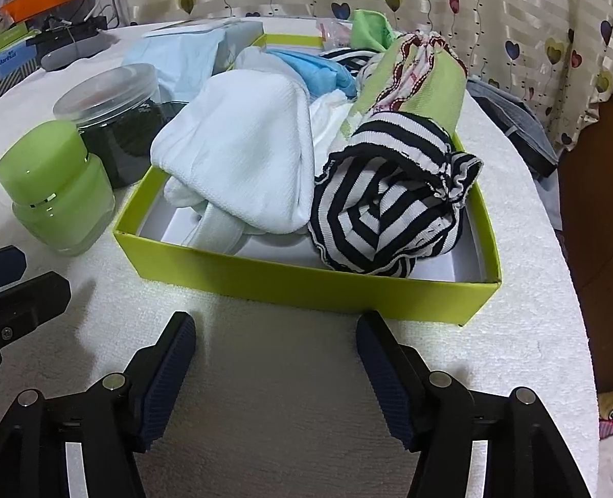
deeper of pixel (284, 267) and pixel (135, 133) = pixel (135, 133)
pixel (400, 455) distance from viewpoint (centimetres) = 9.3
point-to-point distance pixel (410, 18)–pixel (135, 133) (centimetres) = 71.2
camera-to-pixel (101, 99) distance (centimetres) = 12.9
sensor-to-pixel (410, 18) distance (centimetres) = 55.9
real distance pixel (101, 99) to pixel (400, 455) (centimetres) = 21.5
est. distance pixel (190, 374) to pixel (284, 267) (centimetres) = 5.5
